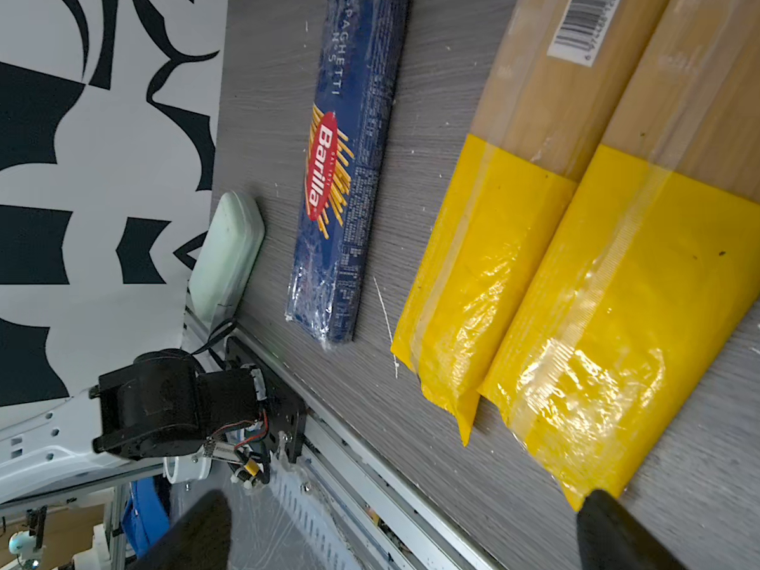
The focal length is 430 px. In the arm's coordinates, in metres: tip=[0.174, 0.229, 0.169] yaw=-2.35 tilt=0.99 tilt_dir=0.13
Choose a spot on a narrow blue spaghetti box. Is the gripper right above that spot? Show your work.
Narrow blue spaghetti box: at (368, 5)
Spot straight below the gripper: (647, 407)
Offset right in the picture: about -0.173 m
Offset up in the picture: about 0.248 m
Picture right, in the arm's axes = (cos(yaw), sin(yaw)) = (cos(-2.35), sin(-2.35)) = (-0.703, -0.711)
Picture up, in the arm's axes = (-sin(yaw), cos(yaw)) = (0.711, -0.703)
Move = offset right * picture right + offset up * picture up = -0.173 * (-0.703, -0.711) + 0.248 * (0.711, -0.703) = (0.298, -0.051) m
Target = tip + move = (0.174, 0.229) + (0.298, -0.051) = (0.472, 0.178) m
Length of the move = sqrt(0.298^2 + (-0.051)^2) = 0.302 m
Lined up (within 0.02 m)? 0.302 >= 0.02, so no
